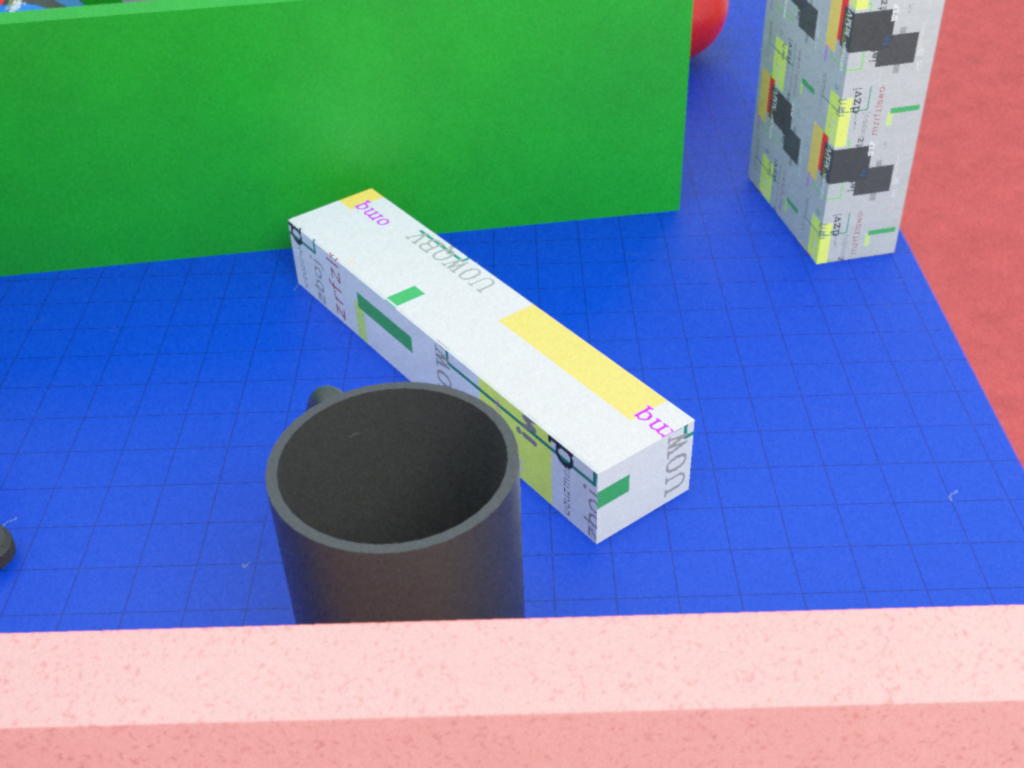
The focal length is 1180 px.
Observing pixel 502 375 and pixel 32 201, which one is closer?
pixel 502 375

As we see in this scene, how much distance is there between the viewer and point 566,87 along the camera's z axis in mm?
540

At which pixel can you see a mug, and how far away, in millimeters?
[395,494], 364 millimeters

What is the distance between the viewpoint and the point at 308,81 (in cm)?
52.2

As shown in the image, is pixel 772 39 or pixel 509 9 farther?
pixel 772 39

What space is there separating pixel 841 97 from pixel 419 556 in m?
0.307

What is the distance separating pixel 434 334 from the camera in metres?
0.454

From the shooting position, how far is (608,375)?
431 mm

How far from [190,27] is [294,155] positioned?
0.072 m

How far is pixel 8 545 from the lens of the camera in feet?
1.351

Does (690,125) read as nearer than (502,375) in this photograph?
No

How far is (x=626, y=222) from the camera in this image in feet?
1.908

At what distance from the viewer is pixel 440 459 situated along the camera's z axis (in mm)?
353

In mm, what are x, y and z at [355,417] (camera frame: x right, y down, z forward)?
(-45, 10, 341)

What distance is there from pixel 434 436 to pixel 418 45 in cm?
23.7

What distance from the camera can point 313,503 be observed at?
1.129 feet

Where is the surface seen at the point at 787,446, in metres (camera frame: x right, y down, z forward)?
(0.105, 0.024, 0.450)

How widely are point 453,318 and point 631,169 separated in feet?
0.513
